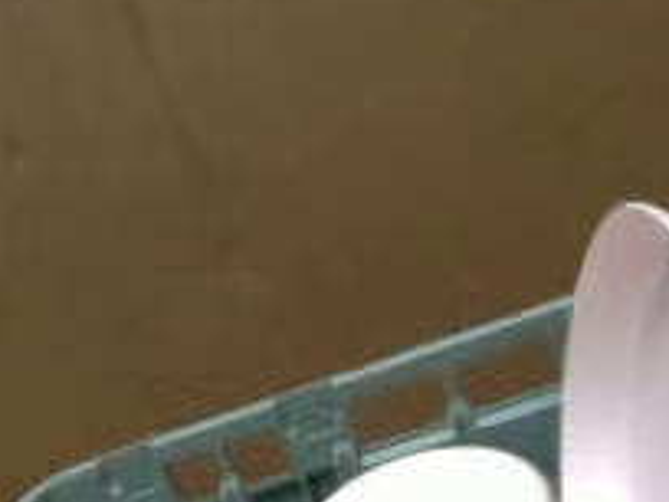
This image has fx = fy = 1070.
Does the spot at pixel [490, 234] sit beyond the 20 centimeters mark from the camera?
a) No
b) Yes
b
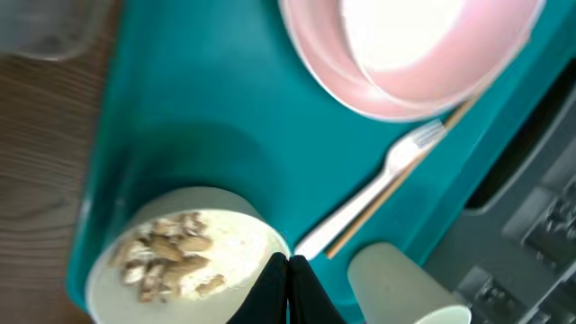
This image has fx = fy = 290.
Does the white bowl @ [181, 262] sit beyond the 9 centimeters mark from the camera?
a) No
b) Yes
b
